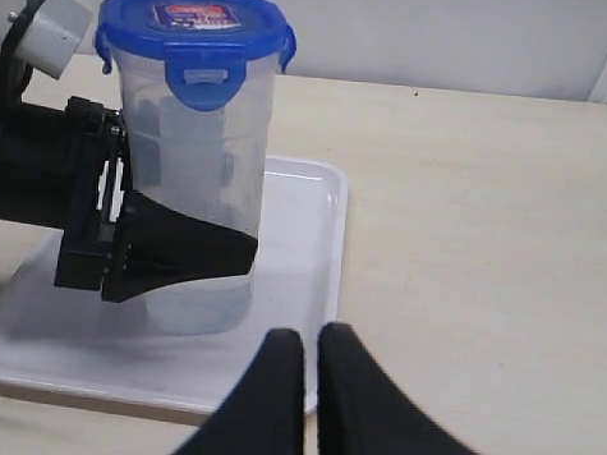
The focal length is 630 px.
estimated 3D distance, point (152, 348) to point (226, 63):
180 mm.
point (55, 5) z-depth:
276 mm.
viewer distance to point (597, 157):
624 mm.
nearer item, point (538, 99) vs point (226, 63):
Point (226, 63).
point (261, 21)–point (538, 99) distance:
538 mm.
